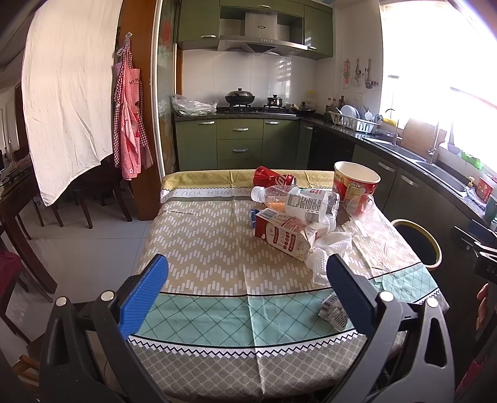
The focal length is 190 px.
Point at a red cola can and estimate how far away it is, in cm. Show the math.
Pixel: (264, 178)
Edges: (254, 175), (295, 181)
Size in pixels = √((295 - 254)² + (181 - 175)²) = 41 px
Real size ≈ 11.3 cm
Depth = focal length · real size / size in pixels = 190 · 11.3 / 41 = 52.4 cm
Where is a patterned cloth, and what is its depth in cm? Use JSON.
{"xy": [130, 143], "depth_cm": 105.8}
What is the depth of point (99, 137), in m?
0.822
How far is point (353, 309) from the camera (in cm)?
7.0
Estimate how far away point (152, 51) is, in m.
0.813
